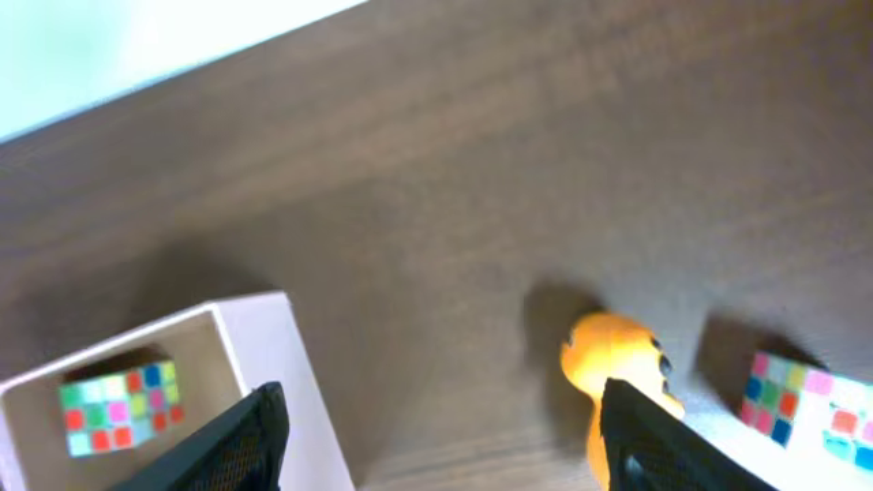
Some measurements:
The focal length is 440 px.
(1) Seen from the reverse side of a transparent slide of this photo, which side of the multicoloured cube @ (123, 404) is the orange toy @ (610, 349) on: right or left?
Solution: left
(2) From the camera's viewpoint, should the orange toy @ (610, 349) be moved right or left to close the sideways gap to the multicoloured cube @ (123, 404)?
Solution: left
